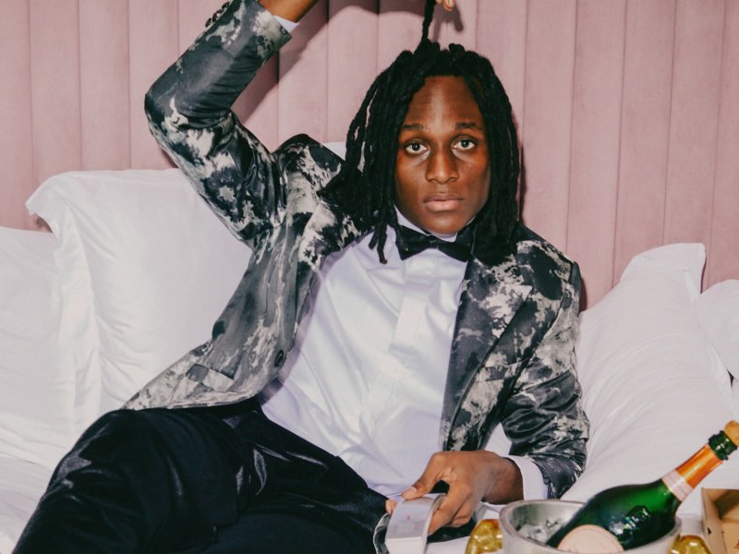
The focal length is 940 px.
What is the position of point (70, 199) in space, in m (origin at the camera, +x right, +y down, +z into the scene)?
(-0.52, -0.13, 1.60)

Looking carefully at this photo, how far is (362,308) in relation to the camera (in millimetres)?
1539

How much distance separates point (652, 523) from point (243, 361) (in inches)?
27.2

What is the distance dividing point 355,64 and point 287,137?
0.19 metres

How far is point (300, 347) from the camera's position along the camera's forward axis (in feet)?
5.09

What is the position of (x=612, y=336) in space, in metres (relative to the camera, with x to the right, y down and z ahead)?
(0.42, 0.10, 1.70)

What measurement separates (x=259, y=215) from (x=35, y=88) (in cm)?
59

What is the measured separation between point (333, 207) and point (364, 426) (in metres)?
0.35

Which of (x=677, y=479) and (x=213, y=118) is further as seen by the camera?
(x=213, y=118)

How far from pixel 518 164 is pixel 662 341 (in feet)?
1.27

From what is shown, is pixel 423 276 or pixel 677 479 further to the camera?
pixel 423 276

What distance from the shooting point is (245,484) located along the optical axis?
135 cm

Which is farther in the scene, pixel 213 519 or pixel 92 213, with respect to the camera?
pixel 92 213

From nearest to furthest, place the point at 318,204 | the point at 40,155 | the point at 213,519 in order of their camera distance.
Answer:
the point at 213,519, the point at 318,204, the point at 40,155

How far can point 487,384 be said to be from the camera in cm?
149

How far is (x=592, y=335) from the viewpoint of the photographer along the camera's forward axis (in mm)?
1753

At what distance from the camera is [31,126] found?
179cm

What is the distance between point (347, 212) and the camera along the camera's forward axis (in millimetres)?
1538

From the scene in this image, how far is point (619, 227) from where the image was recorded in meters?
1.93

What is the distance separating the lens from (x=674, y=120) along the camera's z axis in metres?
1.90

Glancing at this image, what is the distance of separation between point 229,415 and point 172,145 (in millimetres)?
431

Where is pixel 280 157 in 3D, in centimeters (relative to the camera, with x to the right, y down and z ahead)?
(-15, -20, 158)

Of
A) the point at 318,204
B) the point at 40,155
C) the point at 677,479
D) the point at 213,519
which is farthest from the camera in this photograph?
the point at 40,155
